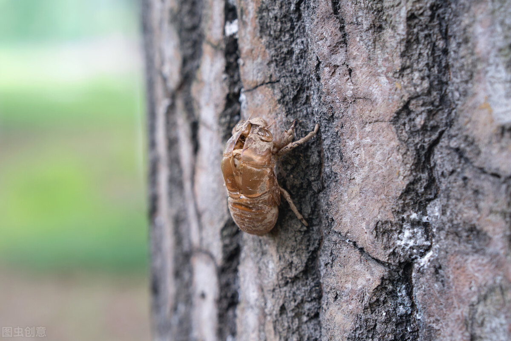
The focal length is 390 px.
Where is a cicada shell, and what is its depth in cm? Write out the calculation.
Pixel: (255, 175)
Edges: (253, 233), (257, 118)
Span in the image = sqrt((257 - 253)**2 + (233 - 118)**2) = 115 px
Real span ~ 2.8 cm
Distance = focal length * real span / span in the image = 390 * 2.8 / 115 = 9.5 cm
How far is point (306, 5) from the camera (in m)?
0.082
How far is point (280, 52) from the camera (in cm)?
8.8
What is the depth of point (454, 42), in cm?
6.7
